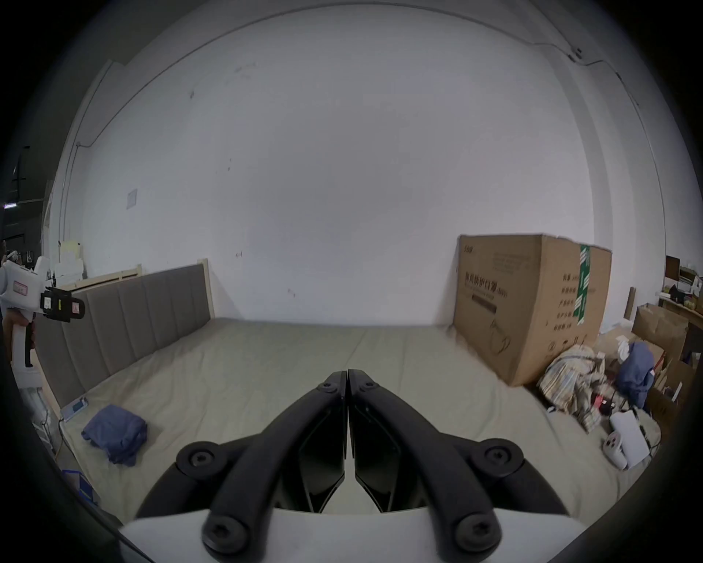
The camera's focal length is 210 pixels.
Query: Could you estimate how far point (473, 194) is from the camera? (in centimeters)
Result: I'd say 95.5 cm.
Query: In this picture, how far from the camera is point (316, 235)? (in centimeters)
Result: Roughly 107.4 cm from the viewpoint.
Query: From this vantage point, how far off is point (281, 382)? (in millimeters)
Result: Maybe 613 mm.
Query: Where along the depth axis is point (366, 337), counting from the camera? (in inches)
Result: It's roughly 38.3 in from the lens.
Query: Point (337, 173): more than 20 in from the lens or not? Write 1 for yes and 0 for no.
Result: 1
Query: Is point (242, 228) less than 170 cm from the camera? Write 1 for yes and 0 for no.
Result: 1
